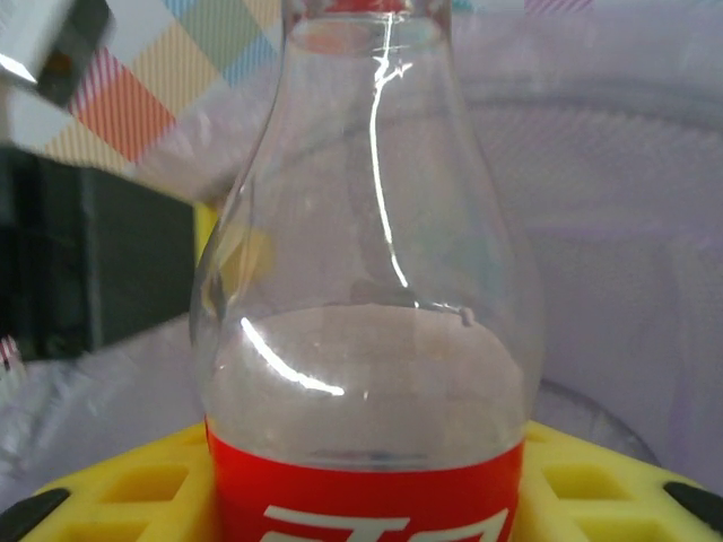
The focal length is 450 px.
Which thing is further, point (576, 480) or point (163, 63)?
point (163, 63)

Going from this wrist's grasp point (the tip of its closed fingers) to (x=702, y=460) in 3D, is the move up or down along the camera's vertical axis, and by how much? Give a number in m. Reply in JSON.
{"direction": "down", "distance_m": 0.040}

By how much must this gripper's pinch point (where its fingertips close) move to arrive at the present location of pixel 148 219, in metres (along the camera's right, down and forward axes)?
(-0.068, -0.052, 0.048)

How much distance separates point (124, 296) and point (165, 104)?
54.7cm

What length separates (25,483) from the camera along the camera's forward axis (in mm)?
395

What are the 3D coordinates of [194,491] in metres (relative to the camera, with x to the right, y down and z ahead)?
(-0.023, 0.031, 0.062)

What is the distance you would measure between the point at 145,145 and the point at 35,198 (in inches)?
21.18

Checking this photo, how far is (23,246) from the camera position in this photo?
12.7 centimetres

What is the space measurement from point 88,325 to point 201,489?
0.096m

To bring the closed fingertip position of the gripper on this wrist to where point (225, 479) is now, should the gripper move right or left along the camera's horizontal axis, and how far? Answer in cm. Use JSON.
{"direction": "left", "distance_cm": 2.0}

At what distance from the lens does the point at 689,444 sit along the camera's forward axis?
180 millimetres

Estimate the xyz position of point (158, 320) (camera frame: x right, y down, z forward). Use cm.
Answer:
(-6.5, 1.6, 14.5)

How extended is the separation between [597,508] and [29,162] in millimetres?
158

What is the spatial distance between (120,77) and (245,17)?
0.187 metres

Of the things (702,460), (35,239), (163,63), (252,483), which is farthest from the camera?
(163,63)

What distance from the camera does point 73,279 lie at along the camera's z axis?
0.441ft

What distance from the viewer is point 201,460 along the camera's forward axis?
0.071 metres

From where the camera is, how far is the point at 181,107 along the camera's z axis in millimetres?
612

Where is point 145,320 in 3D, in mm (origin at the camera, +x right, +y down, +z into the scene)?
(-69, 15, 143)

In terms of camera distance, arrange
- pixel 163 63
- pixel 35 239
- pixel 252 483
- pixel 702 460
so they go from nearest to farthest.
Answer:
pixel 252 483
pixel 35 239
pixel 702 460
pixel 163 63

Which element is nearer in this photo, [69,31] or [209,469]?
[209,469]

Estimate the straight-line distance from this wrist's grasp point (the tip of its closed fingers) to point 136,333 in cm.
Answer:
9.0

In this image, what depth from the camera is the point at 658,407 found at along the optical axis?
7.46 inches

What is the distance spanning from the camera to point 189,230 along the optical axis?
0.147 meters

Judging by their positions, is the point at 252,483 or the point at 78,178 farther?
the point at 78,178

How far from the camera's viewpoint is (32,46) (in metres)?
0.137

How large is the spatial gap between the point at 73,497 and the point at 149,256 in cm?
9.1
